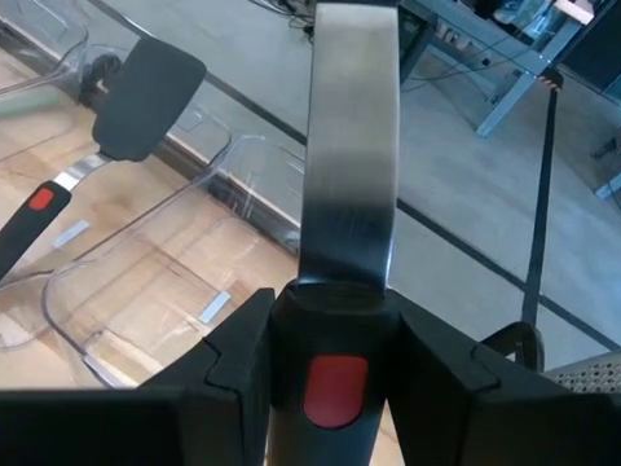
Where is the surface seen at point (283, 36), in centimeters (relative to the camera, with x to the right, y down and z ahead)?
(-17.5, -128.2, 275.0)

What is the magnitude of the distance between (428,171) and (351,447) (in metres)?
2.396

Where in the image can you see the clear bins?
(131, 271)

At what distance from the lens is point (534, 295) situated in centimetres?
203.9

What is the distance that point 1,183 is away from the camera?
1.242 feet

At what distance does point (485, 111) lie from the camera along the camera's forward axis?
3067 mm

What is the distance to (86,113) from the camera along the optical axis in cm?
47.5

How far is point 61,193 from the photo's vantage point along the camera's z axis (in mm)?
331

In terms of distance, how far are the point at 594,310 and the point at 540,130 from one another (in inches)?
65.74

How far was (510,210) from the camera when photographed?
7.995 feet

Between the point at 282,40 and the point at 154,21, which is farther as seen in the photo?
the point at 282,40

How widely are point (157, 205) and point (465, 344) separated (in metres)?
0.407

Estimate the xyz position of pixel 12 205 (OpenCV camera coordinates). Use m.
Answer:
(-0.274, -0.026, 0.370)

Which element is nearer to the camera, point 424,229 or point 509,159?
point 424,229

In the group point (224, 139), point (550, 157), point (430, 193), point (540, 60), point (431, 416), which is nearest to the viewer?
point (431, 416)

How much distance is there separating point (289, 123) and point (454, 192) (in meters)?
0.970

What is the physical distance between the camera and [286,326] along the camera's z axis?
0.080m

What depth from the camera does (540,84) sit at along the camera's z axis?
3.955m
